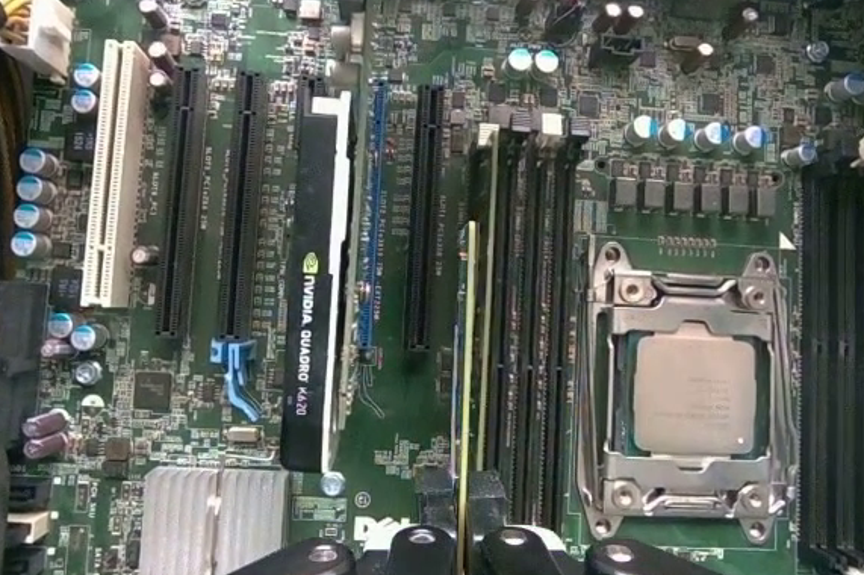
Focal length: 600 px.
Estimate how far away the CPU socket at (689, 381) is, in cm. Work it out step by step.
True size ≈ 8.3 cm
Edge pixels: (684, 517), (693, 276)
Apparent size = √((693 − 684)² + (517 − 276)²) = 241 px
Distance = focal length × true size / apparent size = 600 × 8.3 / 241 = 20.7 cm
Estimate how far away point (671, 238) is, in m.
0.214
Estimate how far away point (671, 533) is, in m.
0.207
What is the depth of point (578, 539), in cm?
20.6
